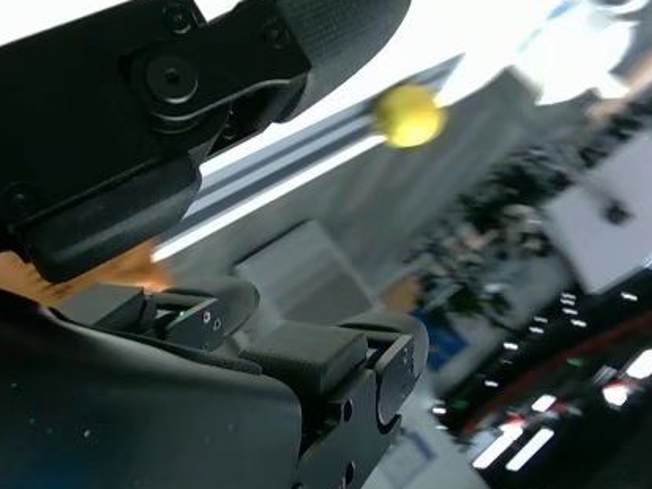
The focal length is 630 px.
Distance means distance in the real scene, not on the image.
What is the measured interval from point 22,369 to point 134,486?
0.061 feet

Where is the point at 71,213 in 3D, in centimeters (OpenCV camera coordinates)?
(-3.2, -0.4, 7.6)

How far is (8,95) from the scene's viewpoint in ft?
0.241

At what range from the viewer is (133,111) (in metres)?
0.081

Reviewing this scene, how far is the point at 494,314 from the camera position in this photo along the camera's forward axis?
3.714 m

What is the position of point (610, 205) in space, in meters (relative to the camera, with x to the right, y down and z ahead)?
(0.590, -0.081, 1.306)

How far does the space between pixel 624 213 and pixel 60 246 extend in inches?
54.06

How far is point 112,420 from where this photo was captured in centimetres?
6.4

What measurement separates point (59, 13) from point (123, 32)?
218mm

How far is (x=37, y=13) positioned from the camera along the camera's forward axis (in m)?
0.257

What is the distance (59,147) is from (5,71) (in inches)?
0.43

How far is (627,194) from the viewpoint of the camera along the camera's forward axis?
4.209 ft

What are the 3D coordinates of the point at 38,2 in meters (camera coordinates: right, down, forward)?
(-0.121, -0.102, 0.253)

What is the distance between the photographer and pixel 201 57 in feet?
0.278

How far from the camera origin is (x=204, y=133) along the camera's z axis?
0.088m

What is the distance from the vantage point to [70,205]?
7.6cm
